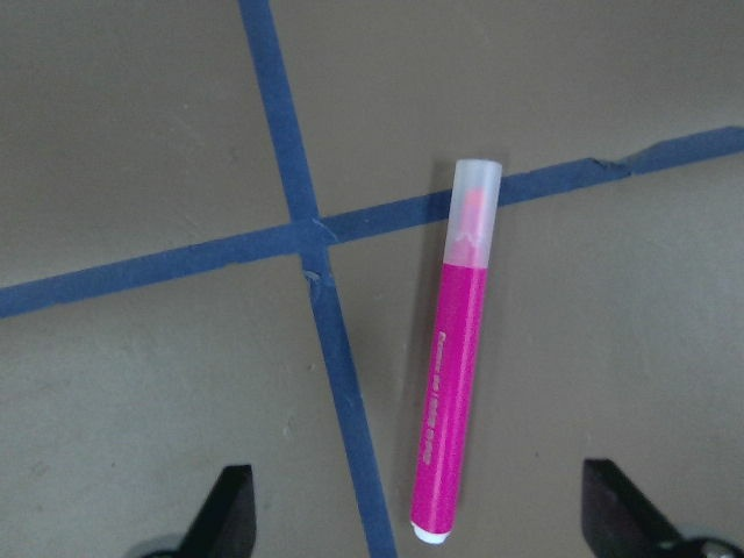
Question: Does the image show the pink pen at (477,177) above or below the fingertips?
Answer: above

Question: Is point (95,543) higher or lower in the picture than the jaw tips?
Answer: lower

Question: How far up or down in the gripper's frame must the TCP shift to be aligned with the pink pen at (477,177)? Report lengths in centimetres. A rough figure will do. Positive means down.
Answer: -9

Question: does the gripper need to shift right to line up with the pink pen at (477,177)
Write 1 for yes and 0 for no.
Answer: 1

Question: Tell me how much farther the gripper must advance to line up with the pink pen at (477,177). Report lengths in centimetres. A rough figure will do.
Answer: 3

